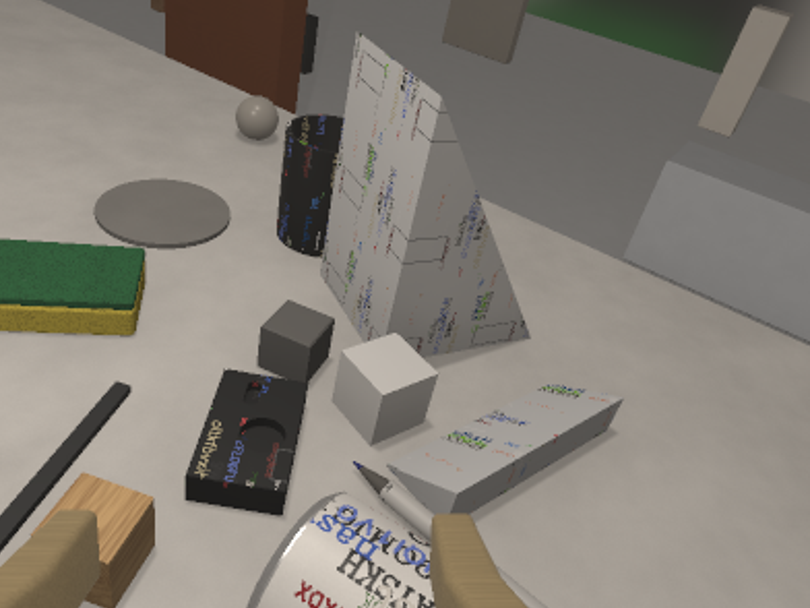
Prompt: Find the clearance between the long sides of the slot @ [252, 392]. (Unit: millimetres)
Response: Approx. 8 mm

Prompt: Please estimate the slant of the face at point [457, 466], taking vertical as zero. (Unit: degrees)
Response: Approx. 59°

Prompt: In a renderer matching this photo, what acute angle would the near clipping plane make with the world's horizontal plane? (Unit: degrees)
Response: Approx. 55°

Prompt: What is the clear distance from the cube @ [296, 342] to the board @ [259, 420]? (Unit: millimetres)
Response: Approx. 14 mm

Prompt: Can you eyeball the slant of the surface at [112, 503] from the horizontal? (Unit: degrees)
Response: Approx. 0°

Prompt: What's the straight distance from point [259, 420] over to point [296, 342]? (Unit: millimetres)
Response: Approx. 51 mm

